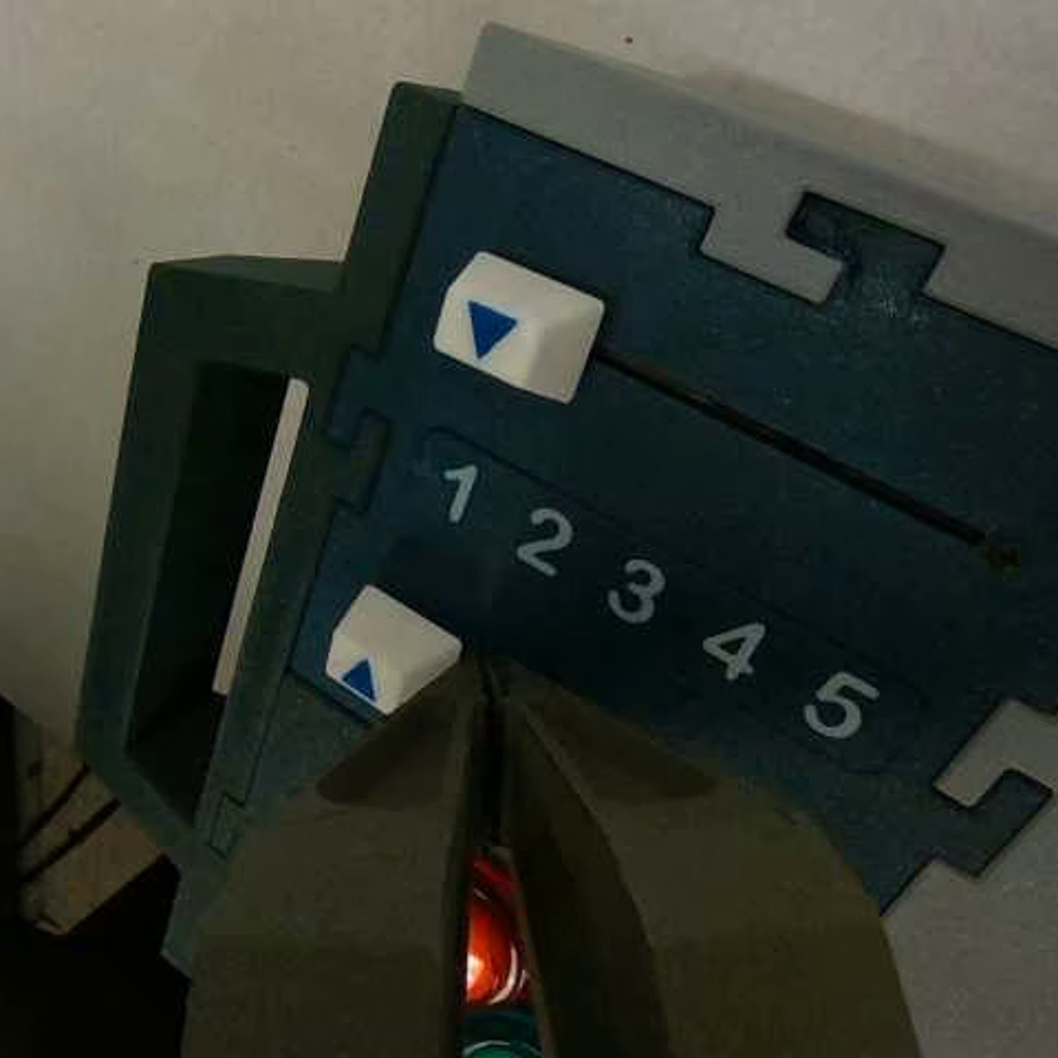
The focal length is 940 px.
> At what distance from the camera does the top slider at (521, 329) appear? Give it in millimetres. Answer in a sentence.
From the viewpoint of this photo, the top slider at (521, 329) is 110 mm away.
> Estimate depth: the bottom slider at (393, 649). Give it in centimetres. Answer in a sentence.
In this image, the depth of the bottom slider at (393, 649) is roughly 14.1 cm.
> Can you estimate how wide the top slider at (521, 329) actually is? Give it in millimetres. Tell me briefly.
Measured across, the top slider at (521, 329) comes to 19 mm.
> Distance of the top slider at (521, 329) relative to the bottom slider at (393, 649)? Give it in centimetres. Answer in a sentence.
The top slider at (521, 329) lies at a distance from the bottom slider at (393, 649) of about 5.4 cm.
